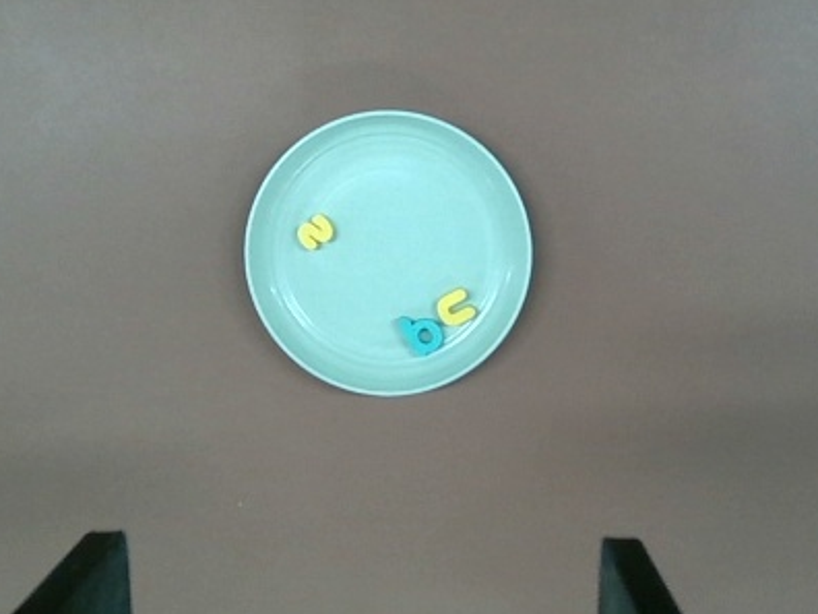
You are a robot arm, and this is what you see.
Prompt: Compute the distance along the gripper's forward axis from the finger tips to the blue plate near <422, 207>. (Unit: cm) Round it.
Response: 41

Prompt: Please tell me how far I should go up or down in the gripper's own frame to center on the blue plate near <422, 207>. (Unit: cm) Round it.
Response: up 5

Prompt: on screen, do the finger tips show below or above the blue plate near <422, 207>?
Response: Below

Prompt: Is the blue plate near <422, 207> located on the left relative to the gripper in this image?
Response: Nope

